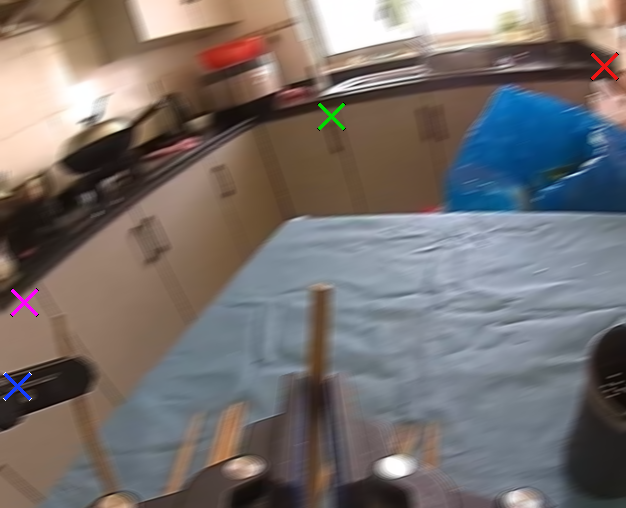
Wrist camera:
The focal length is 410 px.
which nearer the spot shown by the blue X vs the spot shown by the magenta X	The spot shown by the blue X
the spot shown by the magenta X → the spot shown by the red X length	72.2 inches
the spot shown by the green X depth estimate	61.0 inches
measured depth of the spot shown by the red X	40.1 inches
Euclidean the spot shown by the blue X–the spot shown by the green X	60.9 inches
